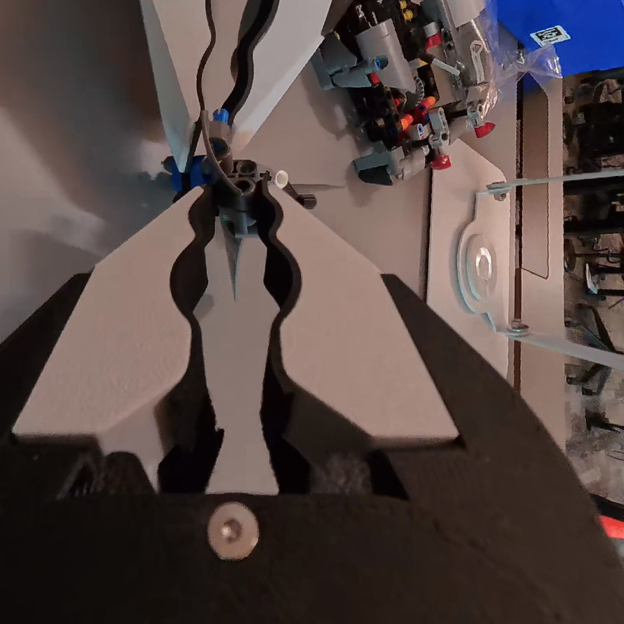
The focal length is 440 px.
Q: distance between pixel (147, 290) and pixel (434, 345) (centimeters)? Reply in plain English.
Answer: That's roughly 5.5 cm.
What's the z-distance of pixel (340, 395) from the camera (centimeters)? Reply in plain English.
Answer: 7.4 cm, roughly.
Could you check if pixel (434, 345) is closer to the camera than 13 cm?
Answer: Yes.
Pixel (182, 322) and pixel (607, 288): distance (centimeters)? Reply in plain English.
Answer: approx 477.8 cm
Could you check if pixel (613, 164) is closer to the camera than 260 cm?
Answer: No.
